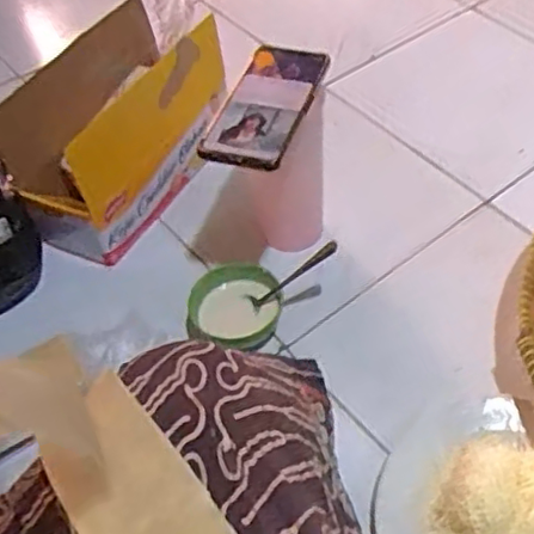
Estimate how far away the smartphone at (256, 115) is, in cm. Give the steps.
Opposite edges: (293, 48), (232, 165)
Physical size across the line of sight ~ 12.4 cm
Apparent size = sqrt((293 - 232)**2 + (165 - 48)**2) = 132 px
Focal length ~ 720 px
Distance from the camera = focal length * physical size / apparent size = 720 * 12.4 / 132 = 67.6 cm
